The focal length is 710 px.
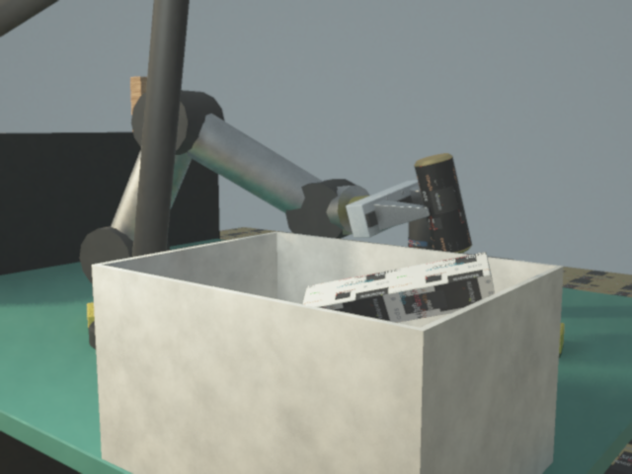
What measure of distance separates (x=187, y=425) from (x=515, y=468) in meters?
0.324

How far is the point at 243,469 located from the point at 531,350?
300mm

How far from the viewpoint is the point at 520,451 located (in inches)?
27.37

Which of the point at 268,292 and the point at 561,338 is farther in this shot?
the point at 561,338

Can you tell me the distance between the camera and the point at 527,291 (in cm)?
66.8

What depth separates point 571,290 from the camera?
5.194 ft

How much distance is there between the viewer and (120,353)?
2.427 ft

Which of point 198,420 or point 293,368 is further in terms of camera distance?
point 198,420

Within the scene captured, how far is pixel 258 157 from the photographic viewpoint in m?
1.098

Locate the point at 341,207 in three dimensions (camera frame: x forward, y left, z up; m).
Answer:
(1.086, -0.039, 0.045)

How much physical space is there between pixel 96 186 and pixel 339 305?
1.393m

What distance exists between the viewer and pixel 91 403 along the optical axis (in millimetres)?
943

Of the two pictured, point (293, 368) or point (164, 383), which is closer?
point (293, 368)

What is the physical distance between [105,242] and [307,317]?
2.129ft

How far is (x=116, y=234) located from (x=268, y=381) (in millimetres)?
592

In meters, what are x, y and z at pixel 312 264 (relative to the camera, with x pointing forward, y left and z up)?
(0.946, 0.005, -0.036)

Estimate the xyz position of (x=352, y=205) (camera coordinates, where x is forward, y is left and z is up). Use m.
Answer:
(1.007, -0.051, 0.044)

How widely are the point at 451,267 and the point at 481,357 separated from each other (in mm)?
127

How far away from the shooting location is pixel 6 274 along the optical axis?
1.758 m

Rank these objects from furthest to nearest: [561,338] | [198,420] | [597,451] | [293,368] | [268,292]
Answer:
[561,338] > [268,292] > [597,451] > [198,420] > [293,368]

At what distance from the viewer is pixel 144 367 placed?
718mm

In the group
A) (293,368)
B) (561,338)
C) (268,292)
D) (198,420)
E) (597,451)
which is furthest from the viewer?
(561,338)

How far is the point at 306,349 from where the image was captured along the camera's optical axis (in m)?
0.581
